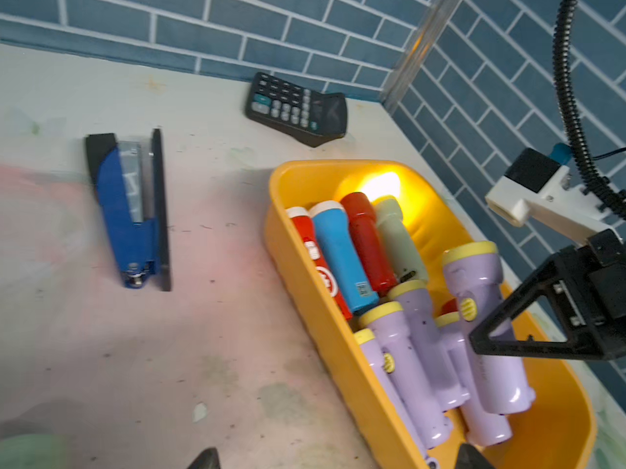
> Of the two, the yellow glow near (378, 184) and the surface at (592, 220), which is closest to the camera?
surface at (592, 220)
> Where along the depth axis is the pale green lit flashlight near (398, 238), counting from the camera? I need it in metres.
0.380
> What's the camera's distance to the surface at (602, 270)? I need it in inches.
7.0
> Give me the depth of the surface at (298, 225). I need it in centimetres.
30.7
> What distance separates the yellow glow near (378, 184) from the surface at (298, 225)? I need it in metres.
0.155
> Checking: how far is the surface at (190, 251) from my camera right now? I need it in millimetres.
307
